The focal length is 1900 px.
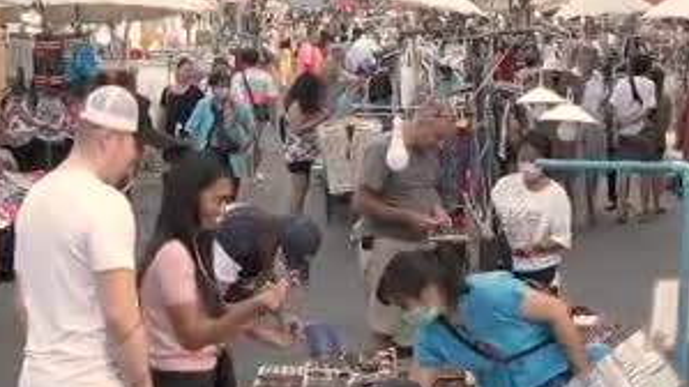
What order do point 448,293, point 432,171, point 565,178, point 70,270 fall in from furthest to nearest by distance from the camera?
point 565,178 > point 432,171 > point 448,293 > point 70,270

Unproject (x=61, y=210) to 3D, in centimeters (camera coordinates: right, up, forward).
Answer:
(-82, -5, 548)

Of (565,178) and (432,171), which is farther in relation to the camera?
(565,178)

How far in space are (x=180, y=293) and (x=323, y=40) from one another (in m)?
30.4

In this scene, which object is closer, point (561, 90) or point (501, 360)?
point (501, 360)

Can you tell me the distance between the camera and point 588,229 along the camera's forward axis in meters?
18.1

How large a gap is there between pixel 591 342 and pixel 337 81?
61.7 feet

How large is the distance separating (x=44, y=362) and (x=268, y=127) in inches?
892

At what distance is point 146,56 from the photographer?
118ft

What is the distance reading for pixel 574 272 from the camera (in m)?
15.1

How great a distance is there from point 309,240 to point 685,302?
3.00m

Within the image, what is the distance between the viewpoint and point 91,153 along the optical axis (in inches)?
220

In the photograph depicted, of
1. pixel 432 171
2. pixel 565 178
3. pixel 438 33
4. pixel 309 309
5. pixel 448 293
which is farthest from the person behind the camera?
pixel 438 33

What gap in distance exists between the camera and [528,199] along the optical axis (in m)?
9.96

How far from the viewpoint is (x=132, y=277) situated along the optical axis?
551 cm

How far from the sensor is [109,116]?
5.55 m

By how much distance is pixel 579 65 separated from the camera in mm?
23471

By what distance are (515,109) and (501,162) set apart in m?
1.09

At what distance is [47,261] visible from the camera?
5543 mm

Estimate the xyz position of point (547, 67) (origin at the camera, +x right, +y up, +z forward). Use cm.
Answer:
(226, 140, 2117)

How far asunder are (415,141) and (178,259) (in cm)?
389

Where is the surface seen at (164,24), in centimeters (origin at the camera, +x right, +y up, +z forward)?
(-460, 434, 4868)

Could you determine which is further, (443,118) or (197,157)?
(443,118)
